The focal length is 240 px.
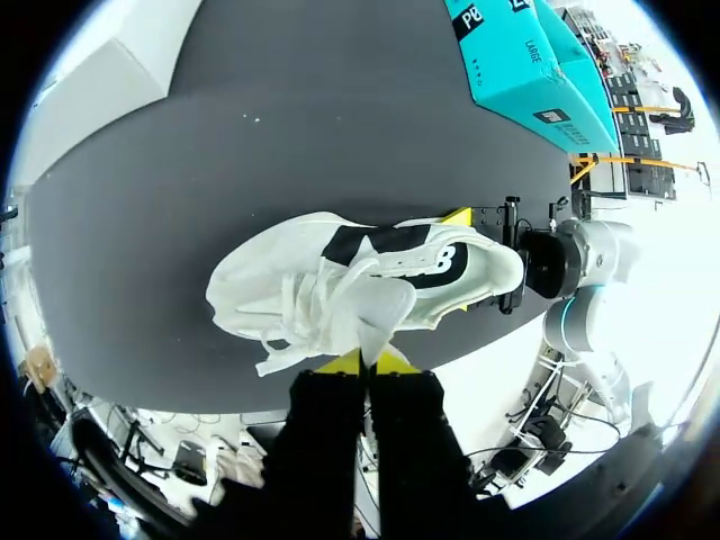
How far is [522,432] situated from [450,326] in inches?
137.07

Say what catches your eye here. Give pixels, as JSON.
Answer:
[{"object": "shoe", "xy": [338, 270]}, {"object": "tongue", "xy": [376, 309]}]

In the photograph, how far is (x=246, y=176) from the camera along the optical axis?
0.200 meters

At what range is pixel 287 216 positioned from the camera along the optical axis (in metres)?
0.223

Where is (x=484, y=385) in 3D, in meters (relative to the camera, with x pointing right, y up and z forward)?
(1.076, -1.079, 1.743)

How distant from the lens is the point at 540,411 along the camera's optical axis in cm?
201.5

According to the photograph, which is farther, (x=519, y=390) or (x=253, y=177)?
(x=519, y=390)

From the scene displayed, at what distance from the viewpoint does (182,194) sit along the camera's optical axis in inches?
7.03

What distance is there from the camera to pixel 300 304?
166 mm

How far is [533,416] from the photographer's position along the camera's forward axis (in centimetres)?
203.0

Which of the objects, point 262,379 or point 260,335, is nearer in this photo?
point 260,335

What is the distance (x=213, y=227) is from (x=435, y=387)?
0.753ft

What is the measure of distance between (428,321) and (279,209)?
0.591 feet

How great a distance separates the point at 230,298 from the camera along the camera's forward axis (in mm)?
171

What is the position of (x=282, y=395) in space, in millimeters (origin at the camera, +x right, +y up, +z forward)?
(-106, -169, 262)

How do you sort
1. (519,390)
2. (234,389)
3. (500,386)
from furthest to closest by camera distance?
(519,390) → (500,386) → (234,389)

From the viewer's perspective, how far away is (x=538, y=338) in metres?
1.987

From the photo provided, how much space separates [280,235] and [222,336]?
141 mm
